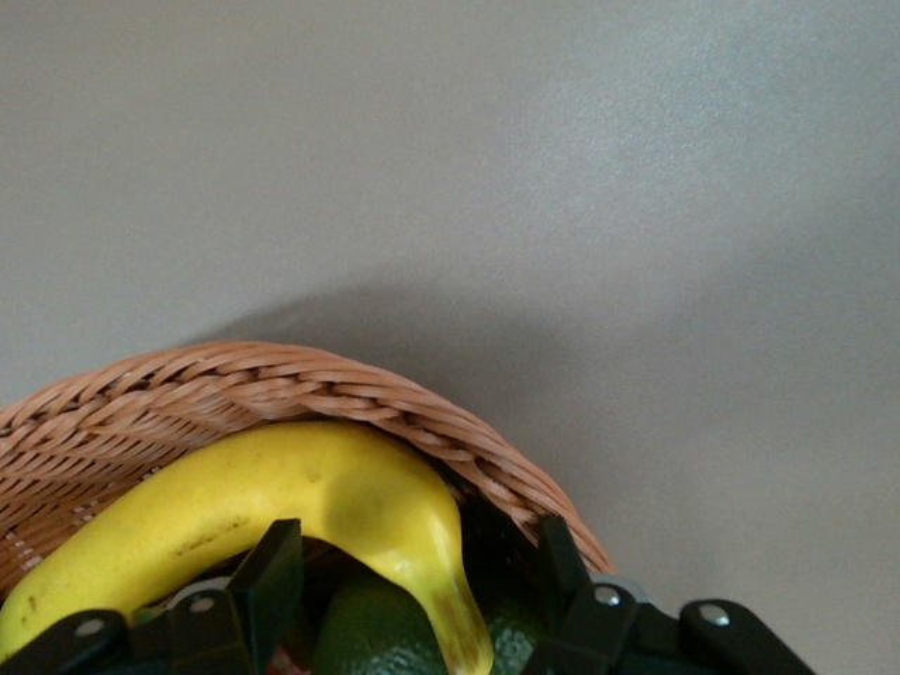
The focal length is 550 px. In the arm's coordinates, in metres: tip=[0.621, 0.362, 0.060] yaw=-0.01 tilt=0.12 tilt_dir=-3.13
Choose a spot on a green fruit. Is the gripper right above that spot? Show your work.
Green fruit: at (376, 629)
Spot straight below the gripper: (417, 537)
Gap right in the image ~ -0.011 m
Gap up in the image ~ -0.024 m
Image right, in the arm's axes = (cos(yaw), sin(yaw)) = (cos(-0.01), sin(-0.01)) = (1.000, -0.010)
Image up, in the arm's axes = (-sin(yaw), cos(yaw)) = (0.010, 1.000)
Move = gap right * image right + gap up * image up = -0.011 * (1.000, -0.010) + (-0.024) * (0.010, 1.000) = (-0.011, -0.024) m
Goal = tip + move = (0.621, 0.362) + (-0.011, -0.024) = (0.610, 0.338) m
Length of the move = sqrt((-0.011)**2 + (-0.024)**2) = 0.026 m
Lined up (within 0.02 m)? 0.026 >= 0.02, so no
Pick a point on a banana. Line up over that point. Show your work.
Banana: at (360, 492)
Spot straight below the gripper: (417, 537)
Gap right in the image ~ -0.016 m
Gap up in the image ~ 0.016 m
Image right, in the arm's axes = (cos(yaw), sin(yaw)) = (cos(-0.01), sin(-0.01)) = (1.000, -0.010)
Image up, in the arm's axes = (-sin(yaw), cos(yaw)) = (0.010, 1.000)
Move = gap right * image right + gap up * image up = -0.016 * (1.000, -0.010) + 0.016 * (0.010, 1.000) = (-0.016, 0.016) m
Goal = tip + move = (0.621, 0.362) + (-0.016, 0.016) = (0.605, 0.378) m
Length of the move = sqrt((-0.016)**2 + 0.016**2) = 0.023 m
Lined up before moving (within 0.02 m)? 0.023 >= 0.02, so no
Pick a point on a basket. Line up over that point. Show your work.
Basket: at (99, 429)
Spot straight below the gripper: (417, 537)
Gap right in the image ~ -0.100 m
Gap up in the image ~ 0.032 m
Image right, in the arm's axes = (cos(yaw), sin(yaw)) = (cos(-0.01), sin(-0.01)) = (1.000, -0.010)
Image up, in the arm's axes = (-sin(yaw), cos(yaw)) = (0.010, 1.000)
Move = gap right * image right + gap up * image up = -0.100 * (1.000, -0.010) + 0.032 * (0.010, 1.000) = (-0.100, 0.033) m
Goal = tip + move = (0.621, 0.362) + (-0.100, 0.033) = (0.521, 0.395) m
Length of the move = sqrt((-0.100)**2 + 0.033**2) = 0.105 m
Lined up before moving (within 0.02 m)? 0.105 >= 0.02, so no
